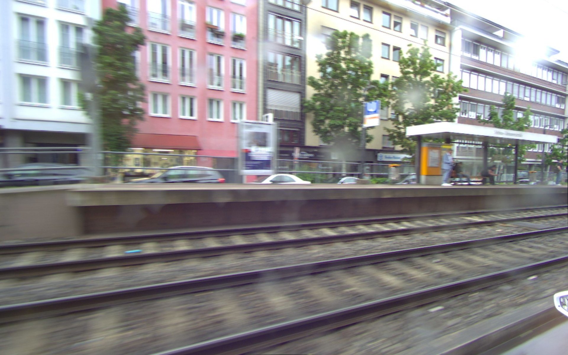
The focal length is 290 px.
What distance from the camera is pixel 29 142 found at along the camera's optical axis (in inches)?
628

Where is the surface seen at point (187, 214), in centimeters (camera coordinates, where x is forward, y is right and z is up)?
(807, -273, -93)

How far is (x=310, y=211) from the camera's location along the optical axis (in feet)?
32.5

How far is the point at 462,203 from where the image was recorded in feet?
46.1

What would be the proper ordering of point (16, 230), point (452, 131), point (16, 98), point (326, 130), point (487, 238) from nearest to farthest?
point (16, 230)
point (487, 238)
point (452, 131)
point (16, 98)
point (326, 130)

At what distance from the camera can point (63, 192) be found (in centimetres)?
655

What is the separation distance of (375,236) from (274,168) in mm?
4701

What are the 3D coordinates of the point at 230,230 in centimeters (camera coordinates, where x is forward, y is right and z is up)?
(731, -139, -122)

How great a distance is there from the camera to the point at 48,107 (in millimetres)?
15515

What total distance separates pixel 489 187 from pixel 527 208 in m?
2.03

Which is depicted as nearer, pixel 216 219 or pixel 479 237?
pixel 479 237

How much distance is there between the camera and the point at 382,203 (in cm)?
1152

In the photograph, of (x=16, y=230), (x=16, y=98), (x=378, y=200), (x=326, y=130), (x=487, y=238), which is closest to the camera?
(x=16, y=230)

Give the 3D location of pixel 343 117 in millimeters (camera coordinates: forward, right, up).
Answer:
(21482, 4220, 4407)

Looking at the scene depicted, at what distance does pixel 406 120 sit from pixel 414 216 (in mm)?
16005

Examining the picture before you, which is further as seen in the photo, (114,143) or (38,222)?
(114,143)

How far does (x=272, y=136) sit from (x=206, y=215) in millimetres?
3912

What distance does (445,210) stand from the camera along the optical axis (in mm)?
12481

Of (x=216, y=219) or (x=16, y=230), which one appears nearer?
(x=16, y=230)

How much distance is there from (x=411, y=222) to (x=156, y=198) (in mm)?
7855

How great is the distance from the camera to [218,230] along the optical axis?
7.08m

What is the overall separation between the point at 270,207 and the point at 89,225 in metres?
4.81

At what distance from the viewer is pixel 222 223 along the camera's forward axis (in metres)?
8.56
